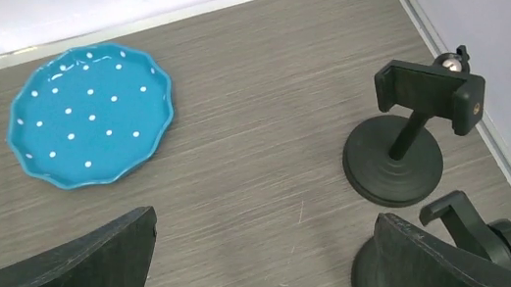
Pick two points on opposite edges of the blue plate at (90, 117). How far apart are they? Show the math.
True size ≈ 19.3 cm
Edges: (19, 159), (164, 71)
Size in pixels = √((164 − 19)² + (159 − 71)²) = 170 px
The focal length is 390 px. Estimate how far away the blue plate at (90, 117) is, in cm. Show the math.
Distance = focal length × true size / size in pixels = 390 × 19.3 / 170 = 44.3 cm
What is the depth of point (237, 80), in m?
0.491
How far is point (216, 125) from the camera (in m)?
0.468
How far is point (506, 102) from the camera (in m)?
0.461
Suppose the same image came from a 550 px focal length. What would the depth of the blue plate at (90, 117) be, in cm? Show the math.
Distance = focal length × true size / size in pixels = 550 × 19.3 / 170 = 62.4 cm
